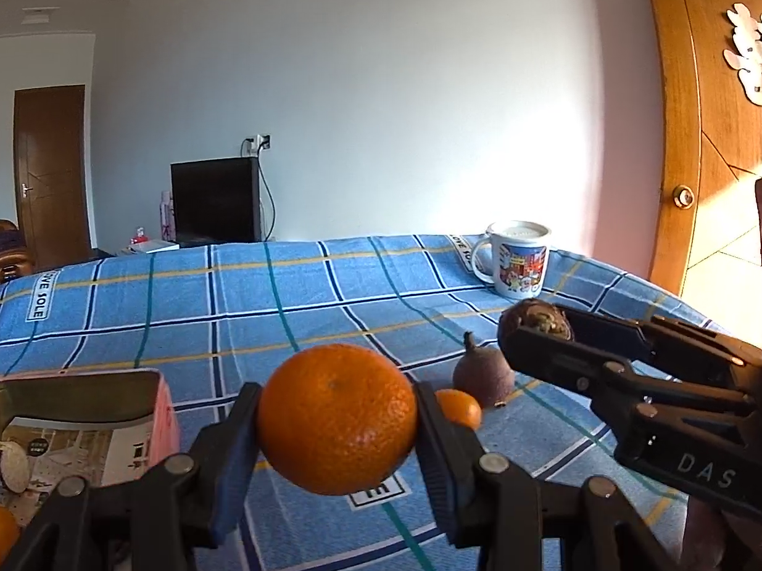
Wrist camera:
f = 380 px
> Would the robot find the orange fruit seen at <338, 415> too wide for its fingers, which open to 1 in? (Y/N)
Y
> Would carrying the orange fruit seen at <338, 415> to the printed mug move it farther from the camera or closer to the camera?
farther
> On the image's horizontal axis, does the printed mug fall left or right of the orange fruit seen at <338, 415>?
right
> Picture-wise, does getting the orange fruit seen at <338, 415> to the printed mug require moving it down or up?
up
